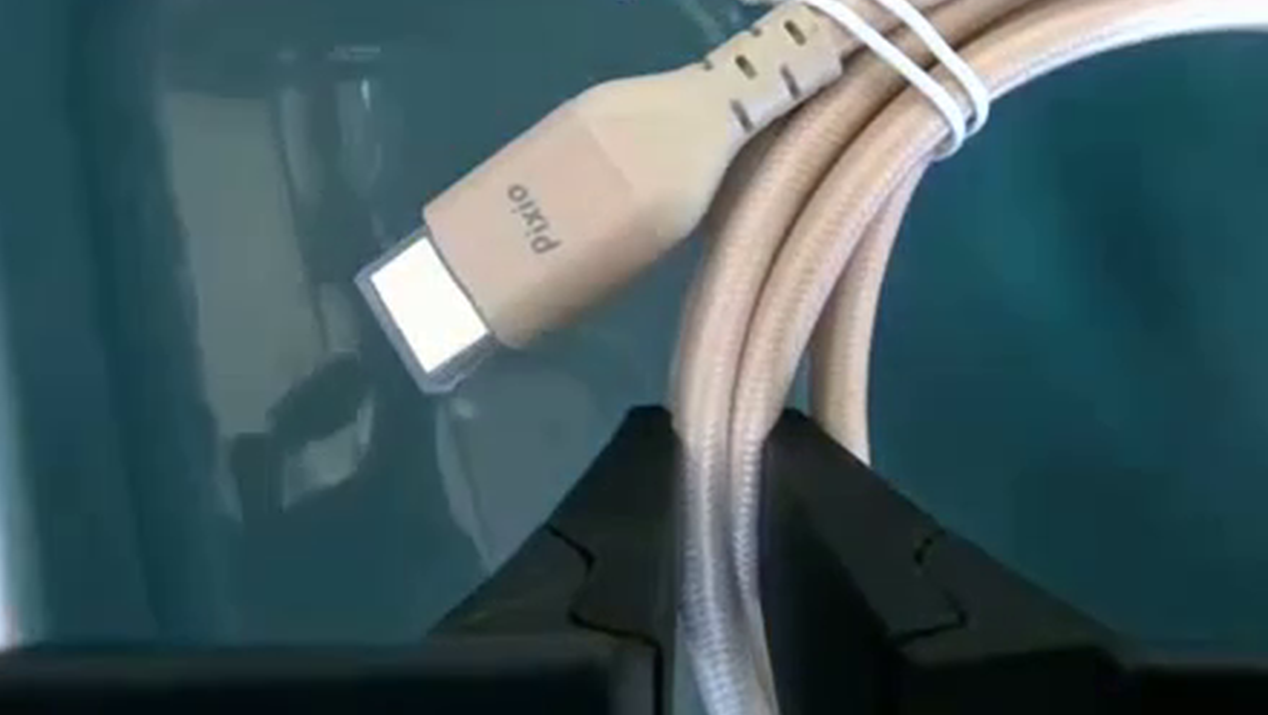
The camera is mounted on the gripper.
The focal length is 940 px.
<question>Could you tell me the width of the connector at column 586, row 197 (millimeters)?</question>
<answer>19 mm</answer>
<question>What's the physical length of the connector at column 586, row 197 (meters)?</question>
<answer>0.058 m</answer>
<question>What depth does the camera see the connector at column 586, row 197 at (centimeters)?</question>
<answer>9.8 cm</answer>
